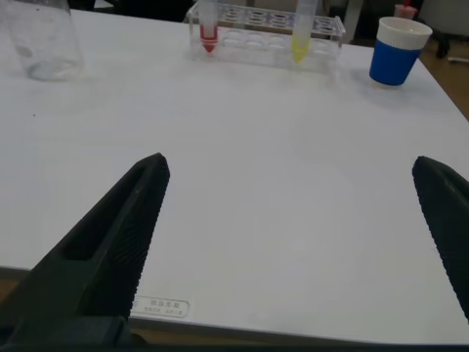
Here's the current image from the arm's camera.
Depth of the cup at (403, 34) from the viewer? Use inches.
Somewhere near 17.6 inches.
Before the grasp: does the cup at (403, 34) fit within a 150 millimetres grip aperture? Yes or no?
yes
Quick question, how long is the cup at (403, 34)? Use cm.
It's 9.9 centimetres long.
